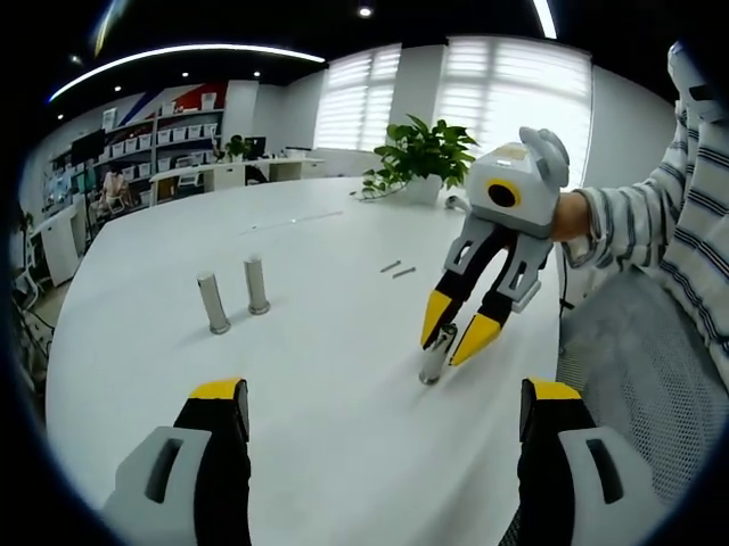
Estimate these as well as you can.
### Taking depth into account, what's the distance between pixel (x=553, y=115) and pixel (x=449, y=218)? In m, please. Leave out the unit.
2.09

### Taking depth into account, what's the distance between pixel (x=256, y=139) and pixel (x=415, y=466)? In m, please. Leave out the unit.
3.92

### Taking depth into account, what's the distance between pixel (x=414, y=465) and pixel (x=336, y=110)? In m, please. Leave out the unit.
4.22

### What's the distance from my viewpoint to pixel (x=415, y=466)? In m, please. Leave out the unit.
0.13

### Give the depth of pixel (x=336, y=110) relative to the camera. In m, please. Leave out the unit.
3.17

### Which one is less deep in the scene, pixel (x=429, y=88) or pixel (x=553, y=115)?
pixel (x=553, y=115)

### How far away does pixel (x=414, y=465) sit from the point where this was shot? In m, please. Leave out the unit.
0.13

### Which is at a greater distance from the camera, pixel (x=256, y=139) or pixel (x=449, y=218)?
pixel (x=256, y=139)

